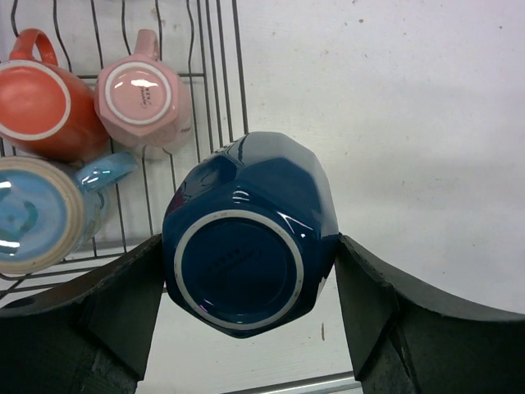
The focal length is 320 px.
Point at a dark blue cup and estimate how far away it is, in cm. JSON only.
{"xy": [250, 234], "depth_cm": 11.0}
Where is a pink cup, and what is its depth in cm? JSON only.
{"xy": [143, 98], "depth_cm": 24.2}
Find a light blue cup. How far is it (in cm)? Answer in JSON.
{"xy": [37, 213], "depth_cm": 22.2}
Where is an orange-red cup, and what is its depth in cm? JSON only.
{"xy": [45, 111], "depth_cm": 23.1}
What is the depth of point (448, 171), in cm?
48.1
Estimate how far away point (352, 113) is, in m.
0.435
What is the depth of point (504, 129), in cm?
50.6
